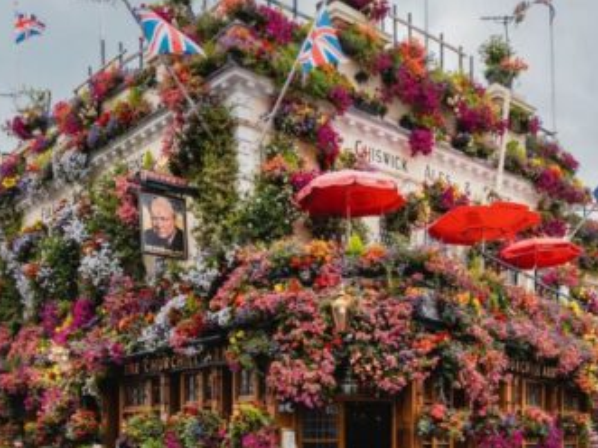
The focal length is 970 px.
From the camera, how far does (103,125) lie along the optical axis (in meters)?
21.1

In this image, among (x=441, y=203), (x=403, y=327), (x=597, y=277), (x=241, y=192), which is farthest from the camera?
(x=597, y=277)

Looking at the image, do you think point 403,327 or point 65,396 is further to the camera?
point 65,396

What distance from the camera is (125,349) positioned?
18.4 m

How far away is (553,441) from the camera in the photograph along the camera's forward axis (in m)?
18.7

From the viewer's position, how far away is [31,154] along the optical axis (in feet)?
82.9

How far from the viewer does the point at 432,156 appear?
21317 millimetres

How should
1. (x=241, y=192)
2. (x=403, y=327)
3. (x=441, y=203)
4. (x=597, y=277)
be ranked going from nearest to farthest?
(x=403, y=327) < (x=241, y=192) < (x=441, y=203) < (x=597, y=277)

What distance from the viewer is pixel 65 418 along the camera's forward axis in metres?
20.0

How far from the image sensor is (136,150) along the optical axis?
20343mm

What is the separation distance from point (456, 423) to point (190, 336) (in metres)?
4.67

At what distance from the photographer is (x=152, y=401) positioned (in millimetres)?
18815

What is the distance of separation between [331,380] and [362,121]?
660 cm

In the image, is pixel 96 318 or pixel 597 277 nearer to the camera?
pixel 96 318

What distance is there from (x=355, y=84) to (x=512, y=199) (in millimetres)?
6117

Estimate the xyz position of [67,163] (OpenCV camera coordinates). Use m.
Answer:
(-5.22, -1.37, 22.18)

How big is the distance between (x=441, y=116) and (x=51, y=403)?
10363mm

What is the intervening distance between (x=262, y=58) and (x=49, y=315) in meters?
8.44

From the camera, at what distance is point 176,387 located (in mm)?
18309

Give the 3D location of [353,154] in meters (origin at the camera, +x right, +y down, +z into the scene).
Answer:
(1.07, -1.38, 19.20)

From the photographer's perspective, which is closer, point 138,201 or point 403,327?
point 403,327

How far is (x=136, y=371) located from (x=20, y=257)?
6764 millimetres

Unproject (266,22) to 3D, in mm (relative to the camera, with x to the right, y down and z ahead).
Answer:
(-624, -3879, 18737)
